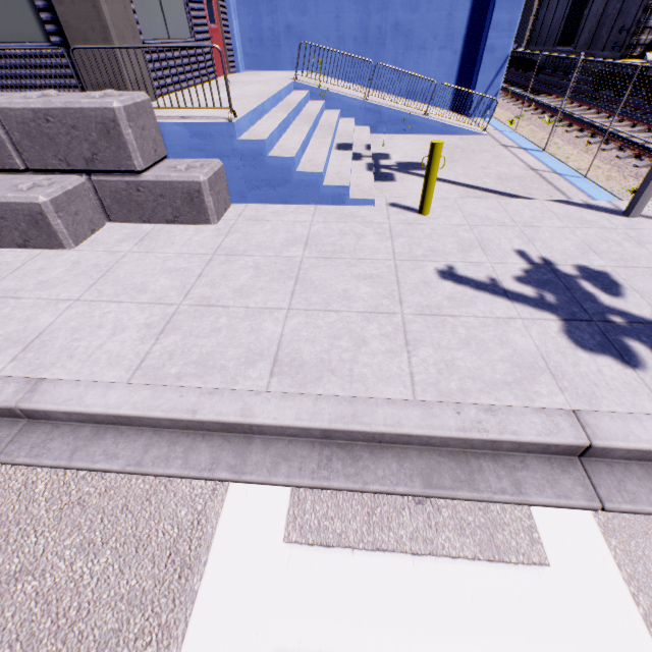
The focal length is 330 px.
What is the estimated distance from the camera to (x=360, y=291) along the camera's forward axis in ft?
13.9

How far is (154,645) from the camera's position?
200 cm

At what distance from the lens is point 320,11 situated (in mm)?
11812

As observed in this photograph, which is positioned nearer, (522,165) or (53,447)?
(53,447)

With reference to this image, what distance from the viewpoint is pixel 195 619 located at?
2080 mm

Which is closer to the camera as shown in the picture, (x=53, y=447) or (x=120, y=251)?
(x=53, y=447)

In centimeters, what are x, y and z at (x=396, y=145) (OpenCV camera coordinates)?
(220, -562, 1013)

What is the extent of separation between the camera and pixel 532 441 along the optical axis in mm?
2668

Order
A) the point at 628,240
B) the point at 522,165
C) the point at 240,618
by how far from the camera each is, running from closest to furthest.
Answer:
the point at 240,618, the point at 628,240, the point at 522,165

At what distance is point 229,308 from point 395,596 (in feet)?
10.5

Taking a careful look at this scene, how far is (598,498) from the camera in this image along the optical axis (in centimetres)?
254

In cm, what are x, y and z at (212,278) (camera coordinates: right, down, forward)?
(-157, -66, 452)

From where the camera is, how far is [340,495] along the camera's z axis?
2.63 m

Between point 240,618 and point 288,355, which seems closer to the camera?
point 240,618

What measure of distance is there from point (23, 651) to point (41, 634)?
0.09 meters

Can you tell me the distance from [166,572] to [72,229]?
5.22m

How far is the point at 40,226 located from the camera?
4.93 metres

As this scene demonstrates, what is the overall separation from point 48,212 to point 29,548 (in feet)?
14.8

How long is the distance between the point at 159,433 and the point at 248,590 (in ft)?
4.93

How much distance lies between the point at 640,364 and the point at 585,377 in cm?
67

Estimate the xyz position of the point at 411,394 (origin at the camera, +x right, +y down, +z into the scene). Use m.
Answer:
(0.79, 0.64, 3.03)

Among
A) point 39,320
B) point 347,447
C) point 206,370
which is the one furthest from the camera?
point 39,320

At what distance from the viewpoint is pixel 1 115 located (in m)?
4.87
